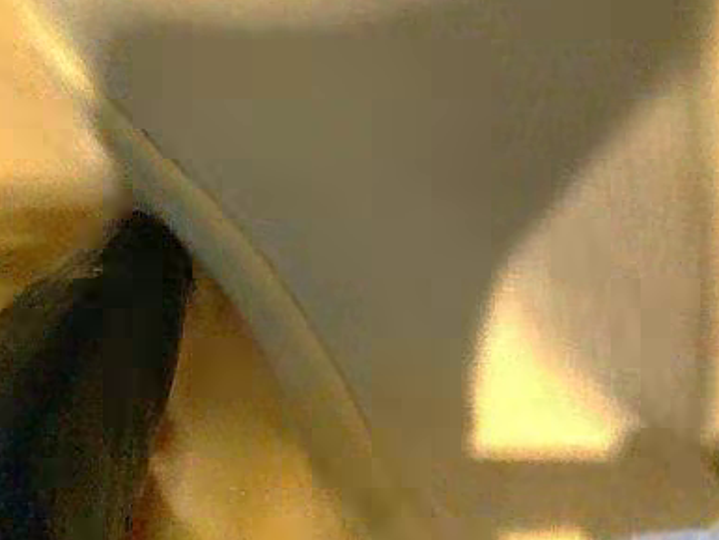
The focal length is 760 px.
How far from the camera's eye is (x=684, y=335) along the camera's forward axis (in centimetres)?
7.5

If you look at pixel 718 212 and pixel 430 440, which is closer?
pixel 718 212

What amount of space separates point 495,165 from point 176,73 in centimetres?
3.4

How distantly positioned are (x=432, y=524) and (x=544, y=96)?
0.205 ft

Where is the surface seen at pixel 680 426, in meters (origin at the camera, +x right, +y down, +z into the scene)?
(0.034, 0.017, 0.081)

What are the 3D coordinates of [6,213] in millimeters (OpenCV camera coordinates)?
(-43, -7, 92)

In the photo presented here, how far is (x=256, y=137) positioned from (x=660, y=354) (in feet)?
0.156

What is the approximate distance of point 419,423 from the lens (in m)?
0.099

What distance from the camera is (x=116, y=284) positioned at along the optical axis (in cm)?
7.7

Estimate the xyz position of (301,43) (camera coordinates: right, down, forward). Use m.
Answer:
(-0.006, -0.022, 0.072)

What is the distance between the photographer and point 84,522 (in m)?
0.071

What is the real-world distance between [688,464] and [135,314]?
0.202 feet

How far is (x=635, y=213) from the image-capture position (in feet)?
0.226

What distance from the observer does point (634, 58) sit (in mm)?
61

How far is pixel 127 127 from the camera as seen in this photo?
83mm

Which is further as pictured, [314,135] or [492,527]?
[492,527]

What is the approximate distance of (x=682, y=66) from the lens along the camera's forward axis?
6.0cm

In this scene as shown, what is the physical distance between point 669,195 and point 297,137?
0.037 m

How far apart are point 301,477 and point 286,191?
39 millimetres

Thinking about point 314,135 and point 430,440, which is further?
point 430,440

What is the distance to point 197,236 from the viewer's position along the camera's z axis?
85 millimetres
